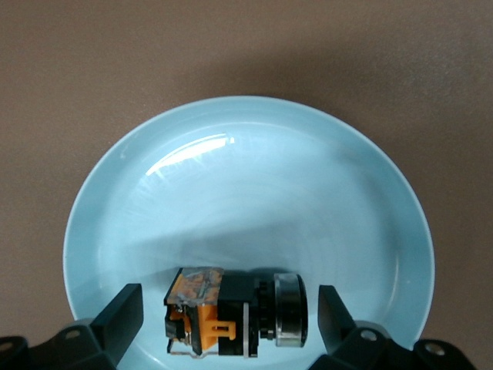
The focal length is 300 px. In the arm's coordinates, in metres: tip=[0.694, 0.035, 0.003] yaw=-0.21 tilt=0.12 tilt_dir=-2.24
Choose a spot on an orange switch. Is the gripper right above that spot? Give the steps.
Orange switch: at (231, 312)
Going straight down, the gripper lands at: (230, 301)
Offset right in the image ≈ 0.005 m
Offset up in the image ≈ 0.011 m (measured parallel to the ground, though from here the point appears below the landing spot)
Image right, in the arm's axes = (cos(yaw), sin(yaw)) = (cos(-0.21), sin(-0.21)) = (0.978, -0.208)
Image up, in the arm's axes = (-sin(yaw), cos(yaw)) = (0.208, 0.978)
Move = offset right × image right + offset up × image up = 0.005 × (0.978, -0.208) + 0.011 × (0.208, 0.978) = (0.007, 0.010) m
New position = tip + move = (0.694, 0.035) + (0.007, 0.010) = (0.701, 0.045) m
Length of the move = √(0.007² + 0.010²) = 0.012 m
Lined up (within 0.02 m)? 0.012 < 0.02, so yes
